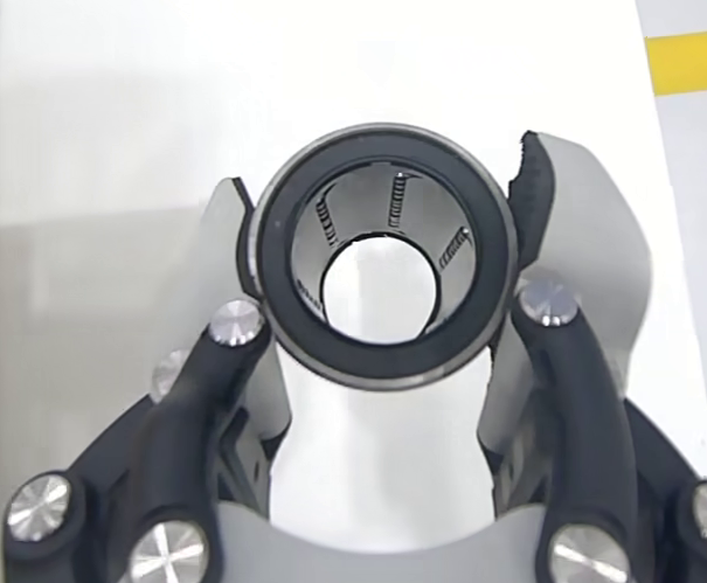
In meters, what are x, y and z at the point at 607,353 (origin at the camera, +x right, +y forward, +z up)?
(0.038, 0.084, -0.010)

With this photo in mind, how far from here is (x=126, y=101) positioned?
27.7 cm

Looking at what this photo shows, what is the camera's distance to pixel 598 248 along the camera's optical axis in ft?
0.274

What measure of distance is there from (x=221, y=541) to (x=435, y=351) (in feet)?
0.146

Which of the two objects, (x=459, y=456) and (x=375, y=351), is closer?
(x=375, y=351)

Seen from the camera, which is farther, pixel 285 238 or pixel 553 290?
pixel 285 238

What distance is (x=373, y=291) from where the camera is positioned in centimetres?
26.5

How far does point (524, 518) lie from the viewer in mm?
66

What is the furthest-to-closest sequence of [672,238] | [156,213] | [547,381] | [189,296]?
[156,213], [672,238], [189,296], [547,381]

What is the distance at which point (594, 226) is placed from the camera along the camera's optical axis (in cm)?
8.5

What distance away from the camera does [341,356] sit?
0.100m

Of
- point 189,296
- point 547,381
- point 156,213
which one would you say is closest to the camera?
point 547,381

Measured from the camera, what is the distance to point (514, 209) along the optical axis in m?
0.101

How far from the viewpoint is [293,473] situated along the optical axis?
272mm

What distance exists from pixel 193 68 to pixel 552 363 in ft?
0.839

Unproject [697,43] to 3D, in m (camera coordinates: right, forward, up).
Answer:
(0.559, 0.798, 0.395)

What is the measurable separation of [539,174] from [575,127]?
17.3 centimetres

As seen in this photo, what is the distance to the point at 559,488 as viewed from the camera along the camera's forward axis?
0.216ft

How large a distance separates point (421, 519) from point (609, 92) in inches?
8.46

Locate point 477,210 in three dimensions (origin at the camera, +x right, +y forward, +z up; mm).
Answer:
(22, 99, 14)

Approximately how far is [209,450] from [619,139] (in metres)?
0.236

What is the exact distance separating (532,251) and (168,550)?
0.205 feet

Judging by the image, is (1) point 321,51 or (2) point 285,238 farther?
(1) point 321,51
